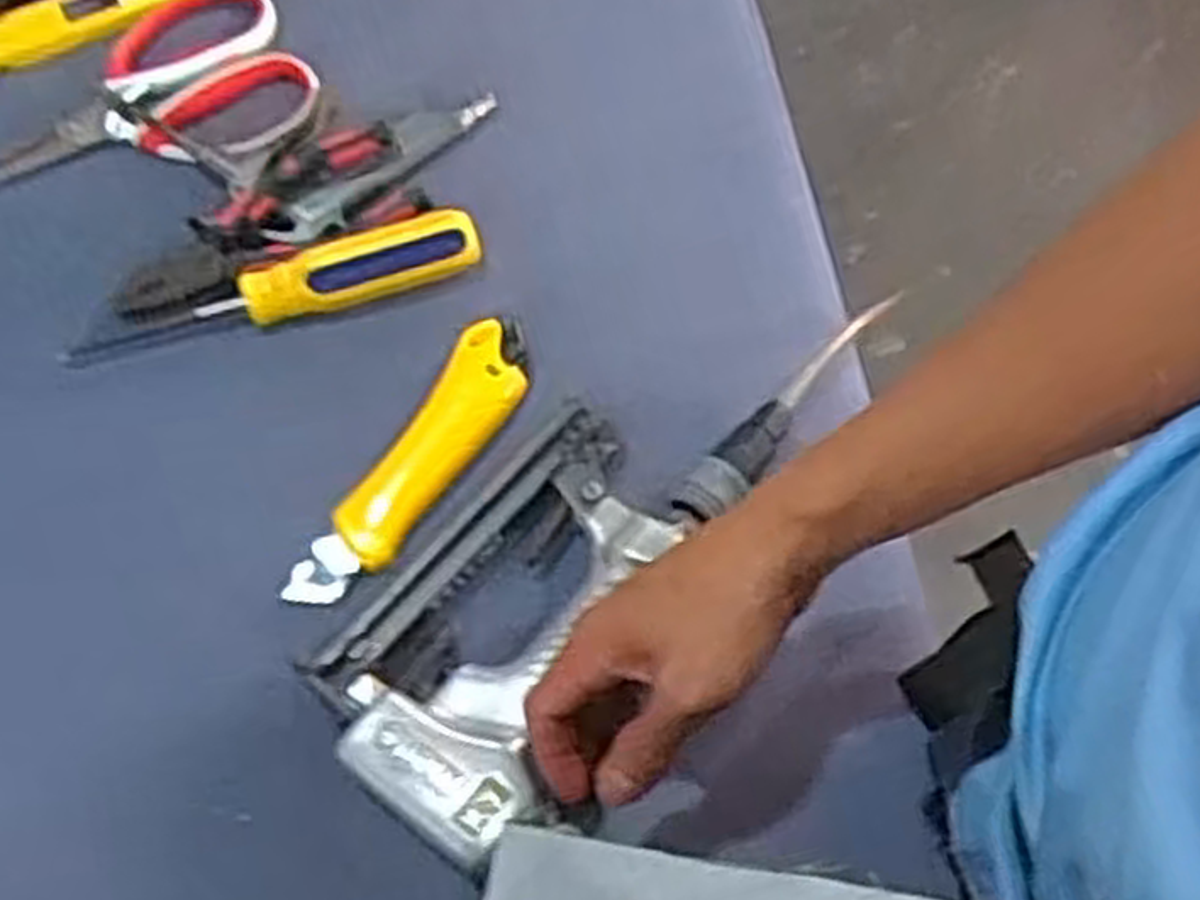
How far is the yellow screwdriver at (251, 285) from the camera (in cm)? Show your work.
Opposite edges: (68, 360), (479, 231)
True size across the line of sight ~ 20.6 cm
Size in pixels = sqrt((479 - 68)**2 + (360 - 231)**2) = 431 px
Focal length ~ 1300 px
Depth = focal length * true size / size in pixels = 1300 * 20.6 / 431 = 62.1 cm
